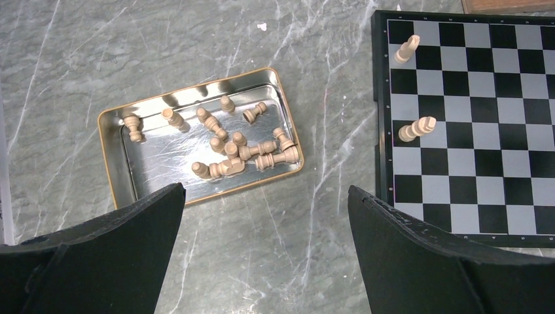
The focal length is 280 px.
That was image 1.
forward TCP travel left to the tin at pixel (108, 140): 0.119 m
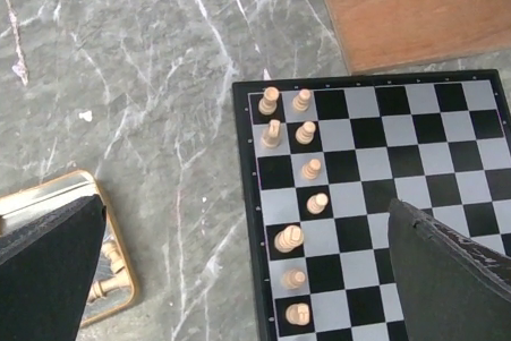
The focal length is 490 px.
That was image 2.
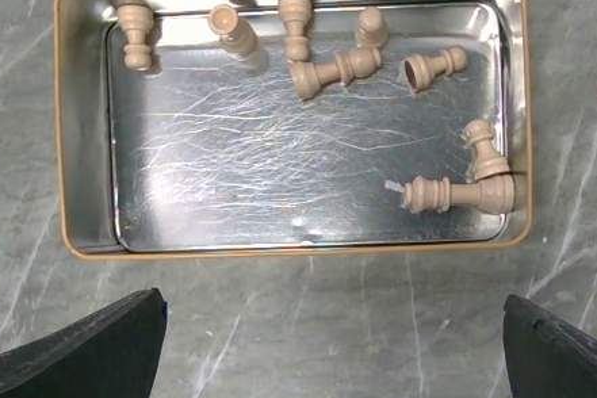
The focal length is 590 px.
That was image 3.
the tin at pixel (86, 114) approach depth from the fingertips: 0.127 m
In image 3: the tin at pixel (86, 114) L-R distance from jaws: 0.116 m left
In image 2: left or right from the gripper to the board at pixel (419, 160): right
